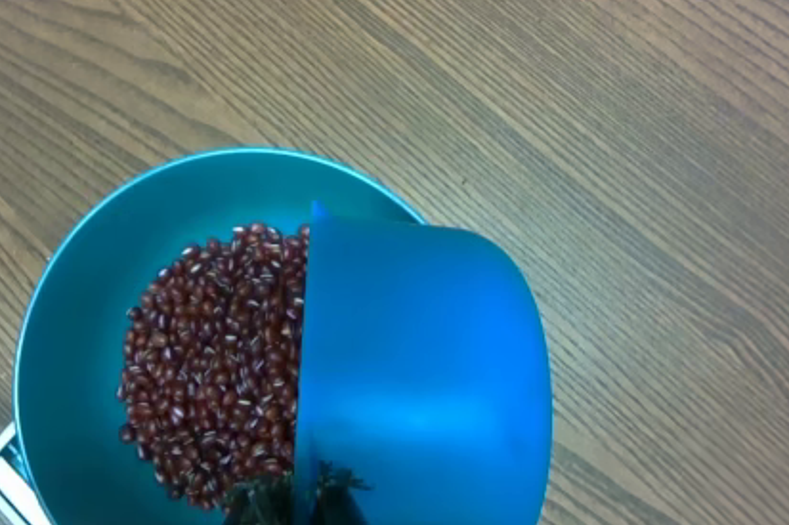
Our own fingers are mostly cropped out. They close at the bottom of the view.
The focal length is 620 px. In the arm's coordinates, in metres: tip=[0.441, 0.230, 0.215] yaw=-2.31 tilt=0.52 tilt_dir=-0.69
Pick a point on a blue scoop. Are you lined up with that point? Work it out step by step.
Blue scoop: pixel (425, 373)
Where the gripper would land: (326, 391)
Gap right in the picture ≈ 0.018 m
Gap up in the picture ≈ 0.020 m
Picture right, in the arm's axes = (cos(yaw), sin(yaw)) = (cos(-2.31), sin(-2.31)) = (-0.674, -0.739)
Picture up, in the arm's axes = (-sin(yaw), cos(yaw)) = (0.739, -0.674)
Move = gap right × picture right + gap up × picture up = 0.018 × (-0.674, -0.739) + 0.020 × (0.739, -0.674) = (0.003, -0.027) m
Target = tip + move = (0.441, 0.230) + (0.003, -0.027) = (0.444, 0.203) m
Distance to move = √(0.003² + (-0.027)²) = 0.027 m
Lined up (within 0.02 m)? 0.027 ≥ 0.02, so no
